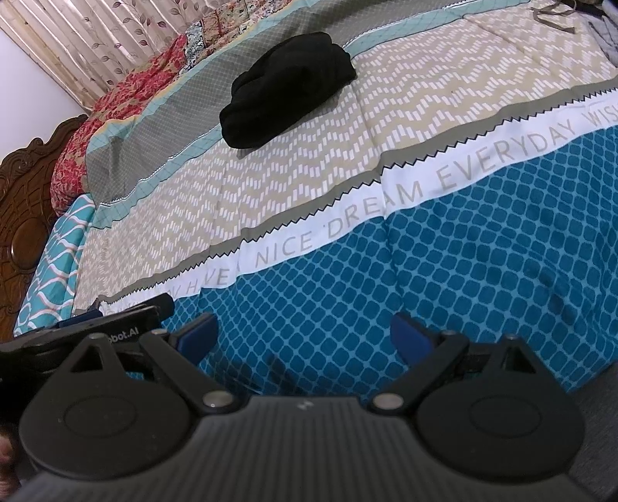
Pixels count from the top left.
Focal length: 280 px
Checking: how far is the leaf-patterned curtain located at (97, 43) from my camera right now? 0.895 m
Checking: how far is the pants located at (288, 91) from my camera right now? 0.338 m
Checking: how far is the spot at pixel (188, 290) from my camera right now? 0.305 m
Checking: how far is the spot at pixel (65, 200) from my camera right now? 0.768 m
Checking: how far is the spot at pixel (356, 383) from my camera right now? 0.156 m
